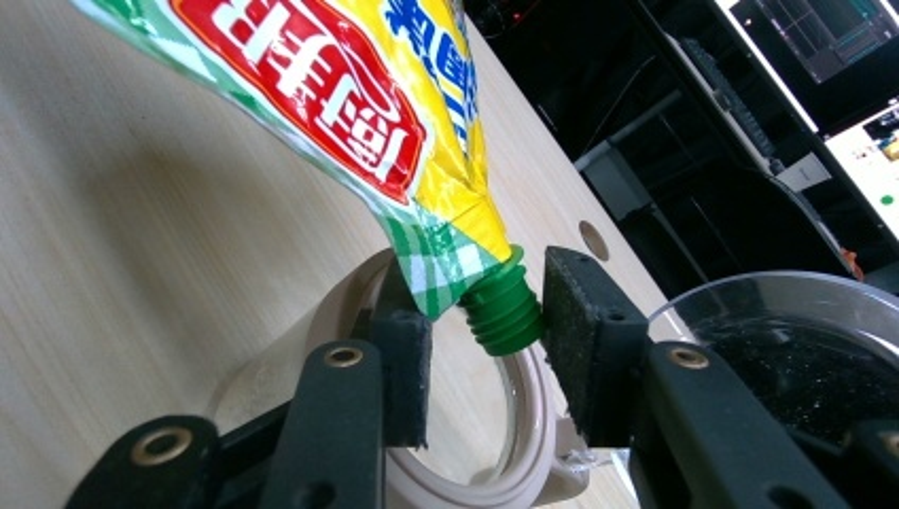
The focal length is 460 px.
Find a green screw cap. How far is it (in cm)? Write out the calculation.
Location: (501, 304)
Edges: (468, 314), (532, 294)
Size in pixels = sqrt((532 - 468)^2 + (314 - 294)^2) = 67 px
Physical size ≈ 1.4 cm
Distance = focal length * physical size / size in pixels = 460 * 1.4 / 67 = 9.6 cm
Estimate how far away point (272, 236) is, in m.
0.221
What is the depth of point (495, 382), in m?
0.275
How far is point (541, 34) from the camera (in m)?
1.828
